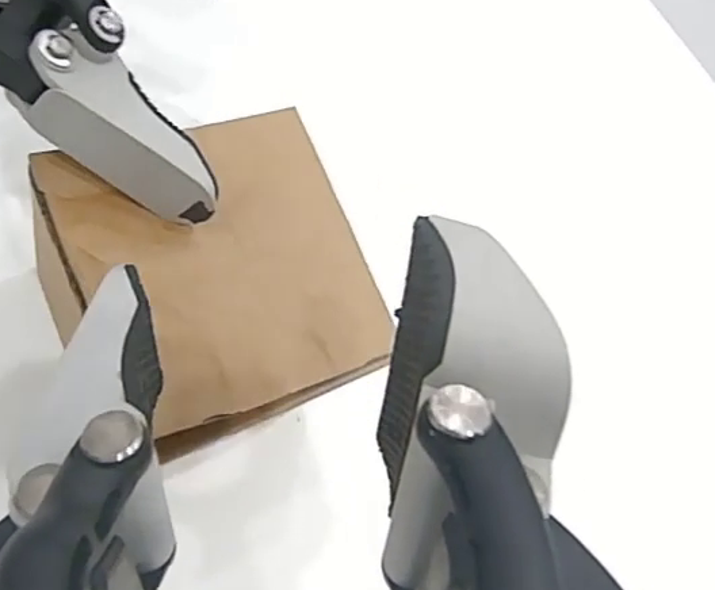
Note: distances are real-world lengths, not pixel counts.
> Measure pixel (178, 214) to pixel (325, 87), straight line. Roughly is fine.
roughly 6 inches
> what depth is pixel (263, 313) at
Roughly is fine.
roughly 7 inches
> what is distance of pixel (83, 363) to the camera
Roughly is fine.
roughly 4 inches
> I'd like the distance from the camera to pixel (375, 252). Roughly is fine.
roughly 12 inches
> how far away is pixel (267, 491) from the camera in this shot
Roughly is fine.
roughly 10 inches
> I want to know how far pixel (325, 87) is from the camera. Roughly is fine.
roughly 12 inches
